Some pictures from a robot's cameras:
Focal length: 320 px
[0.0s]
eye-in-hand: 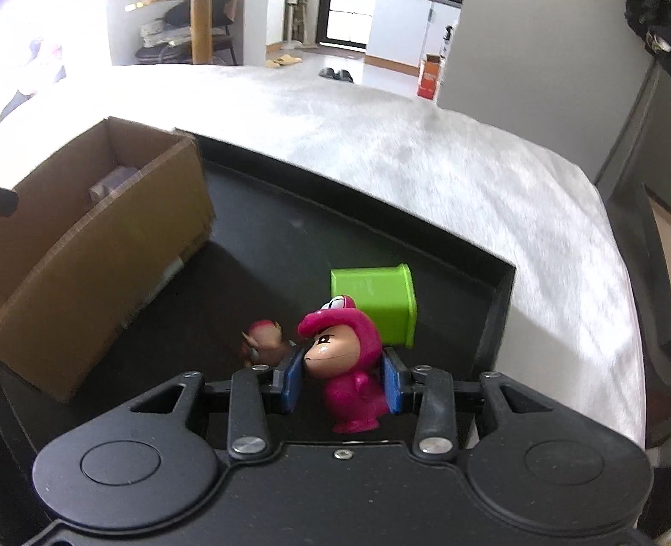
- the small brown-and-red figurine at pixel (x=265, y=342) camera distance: 19.3 centimeters
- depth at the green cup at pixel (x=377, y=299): 19.1 centimeters
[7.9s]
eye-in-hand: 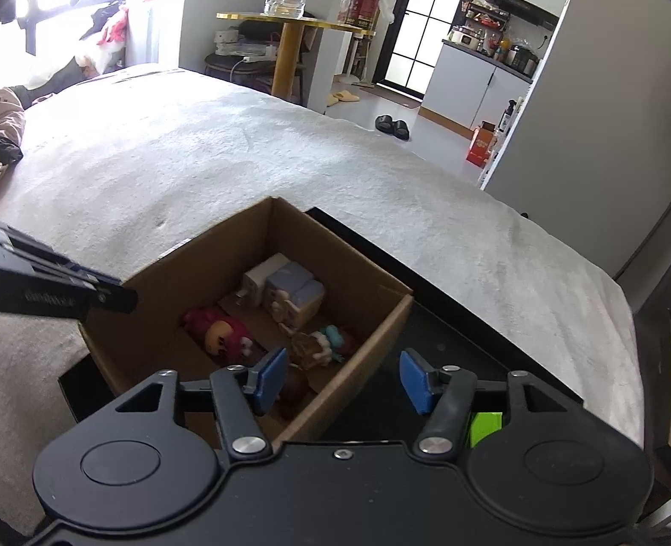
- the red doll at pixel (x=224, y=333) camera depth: 25.4 centimeters
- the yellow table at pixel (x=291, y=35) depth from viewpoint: 89.6 centimeters
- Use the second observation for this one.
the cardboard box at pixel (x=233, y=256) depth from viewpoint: 28.7 centimeters
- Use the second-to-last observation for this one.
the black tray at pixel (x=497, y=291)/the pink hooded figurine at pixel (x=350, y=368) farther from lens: The black tray
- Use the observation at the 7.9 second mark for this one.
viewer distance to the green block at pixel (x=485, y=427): 23.5 centimeters
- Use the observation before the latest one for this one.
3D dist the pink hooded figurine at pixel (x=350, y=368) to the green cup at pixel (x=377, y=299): 7.2 centimeters
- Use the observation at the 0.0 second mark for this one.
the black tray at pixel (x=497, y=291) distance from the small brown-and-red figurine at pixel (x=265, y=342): 20.1 centimeters
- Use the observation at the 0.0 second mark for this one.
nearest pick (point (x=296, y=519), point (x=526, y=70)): Point (x=296, y=519)
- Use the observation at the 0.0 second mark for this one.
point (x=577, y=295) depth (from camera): 27.5 centimeters
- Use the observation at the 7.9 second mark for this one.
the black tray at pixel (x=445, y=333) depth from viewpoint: 34.8 centimeters
